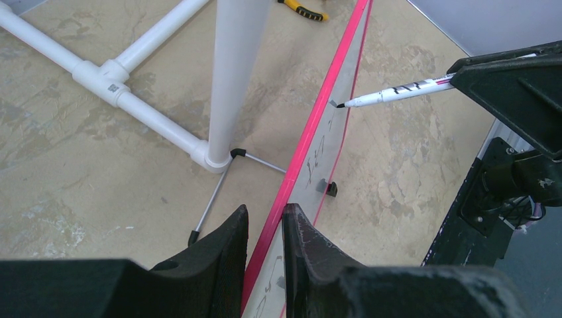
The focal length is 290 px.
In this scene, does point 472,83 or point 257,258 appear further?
point 472,83

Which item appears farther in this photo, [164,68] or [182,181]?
[164,68]

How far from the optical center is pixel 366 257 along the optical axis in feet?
1.44

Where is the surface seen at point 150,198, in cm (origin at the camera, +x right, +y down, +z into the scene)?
(-18.2, 5.0, 38.3)

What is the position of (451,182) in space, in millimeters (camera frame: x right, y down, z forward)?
(304, 39, 518)

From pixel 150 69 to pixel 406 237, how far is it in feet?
1.59

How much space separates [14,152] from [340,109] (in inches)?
16.09

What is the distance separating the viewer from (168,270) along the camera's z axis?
69mm

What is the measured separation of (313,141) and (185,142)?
0.27 metres

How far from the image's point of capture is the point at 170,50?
1.460 feet

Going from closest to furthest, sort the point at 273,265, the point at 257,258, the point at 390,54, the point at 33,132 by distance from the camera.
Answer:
the point at 257,258 → the point at 273,265 → the point at 33,132 → the point at 390,54

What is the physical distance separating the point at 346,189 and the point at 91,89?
0.40 metres

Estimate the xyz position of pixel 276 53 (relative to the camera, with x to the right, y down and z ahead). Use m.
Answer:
(-0.016, -0.188, 0.493)

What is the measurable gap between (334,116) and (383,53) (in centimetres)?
41.9

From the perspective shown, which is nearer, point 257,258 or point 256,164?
point 257,258

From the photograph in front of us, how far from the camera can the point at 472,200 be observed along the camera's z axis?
0.51 m

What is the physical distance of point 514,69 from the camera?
0.565ft

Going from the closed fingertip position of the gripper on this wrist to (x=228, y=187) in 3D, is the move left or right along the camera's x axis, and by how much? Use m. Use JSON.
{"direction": "left", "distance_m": 0.074}

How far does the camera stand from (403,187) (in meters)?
0.49

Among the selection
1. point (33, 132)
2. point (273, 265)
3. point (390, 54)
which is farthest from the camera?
point (390, 54)

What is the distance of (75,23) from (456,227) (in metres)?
0.69

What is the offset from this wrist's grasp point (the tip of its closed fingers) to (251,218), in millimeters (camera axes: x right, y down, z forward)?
(-41, 58, 262)

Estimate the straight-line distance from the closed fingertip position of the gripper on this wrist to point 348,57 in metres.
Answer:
0.11

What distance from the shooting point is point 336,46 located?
0.53 meters

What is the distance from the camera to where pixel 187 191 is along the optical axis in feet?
1.30

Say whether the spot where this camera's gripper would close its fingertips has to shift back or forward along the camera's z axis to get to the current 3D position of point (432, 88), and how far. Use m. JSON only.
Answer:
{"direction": "forward", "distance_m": 0.050}

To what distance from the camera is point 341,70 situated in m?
0.18
